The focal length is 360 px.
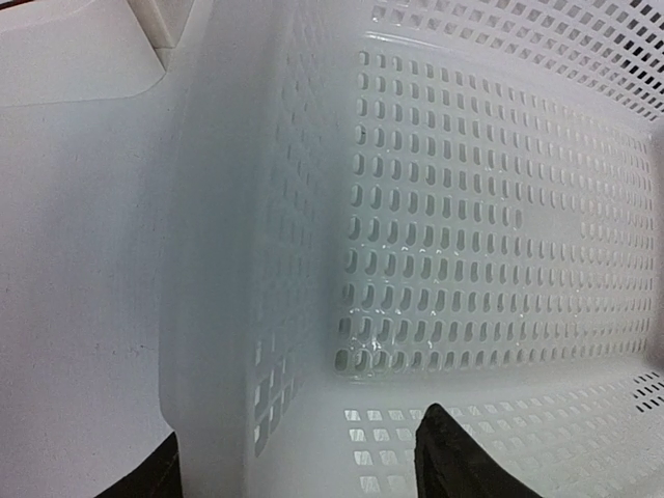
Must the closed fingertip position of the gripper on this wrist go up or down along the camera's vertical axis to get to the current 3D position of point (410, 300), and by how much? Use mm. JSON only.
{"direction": "up", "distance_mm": 25}

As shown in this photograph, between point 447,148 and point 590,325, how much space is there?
151 millimetres

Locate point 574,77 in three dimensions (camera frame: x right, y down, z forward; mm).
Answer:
(165, -109, 174)

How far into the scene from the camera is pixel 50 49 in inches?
4.33

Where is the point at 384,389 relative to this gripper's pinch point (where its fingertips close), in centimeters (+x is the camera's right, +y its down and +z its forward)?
(3.1, 1.9, 6.9)

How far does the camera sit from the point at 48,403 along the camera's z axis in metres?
0.147

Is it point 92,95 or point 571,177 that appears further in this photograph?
point 571,177

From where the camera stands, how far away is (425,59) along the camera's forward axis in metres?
0.178

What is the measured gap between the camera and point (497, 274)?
0.176m

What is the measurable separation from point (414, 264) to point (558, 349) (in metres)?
0.115

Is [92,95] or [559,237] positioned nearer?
[92,95]

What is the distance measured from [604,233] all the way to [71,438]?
0.357 metres

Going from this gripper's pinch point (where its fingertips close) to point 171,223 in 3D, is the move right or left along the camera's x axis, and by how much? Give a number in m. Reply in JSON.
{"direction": "left", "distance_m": 0.073}

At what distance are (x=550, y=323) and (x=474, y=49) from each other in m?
0.169

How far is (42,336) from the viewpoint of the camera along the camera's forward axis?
0.489 ft

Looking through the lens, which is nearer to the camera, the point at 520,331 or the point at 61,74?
the point at 61,74

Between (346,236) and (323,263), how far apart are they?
0.018 metres

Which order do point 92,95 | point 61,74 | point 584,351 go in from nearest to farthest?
1. point 61,74
2. point 92,95
3. point 584,351

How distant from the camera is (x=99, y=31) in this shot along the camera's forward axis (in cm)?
10.9

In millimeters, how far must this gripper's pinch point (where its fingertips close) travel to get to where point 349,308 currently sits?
78

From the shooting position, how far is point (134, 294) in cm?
15.7

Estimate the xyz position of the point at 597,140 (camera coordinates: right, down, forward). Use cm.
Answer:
(19.1, -7.2, 18.9)

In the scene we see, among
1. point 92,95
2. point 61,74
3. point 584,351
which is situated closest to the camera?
point 61,74

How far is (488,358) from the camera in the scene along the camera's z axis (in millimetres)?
173

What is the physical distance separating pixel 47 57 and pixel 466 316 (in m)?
0.248

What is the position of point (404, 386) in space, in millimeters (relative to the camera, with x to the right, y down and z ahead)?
(41, 72, 166)

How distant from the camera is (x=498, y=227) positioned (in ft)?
0.581
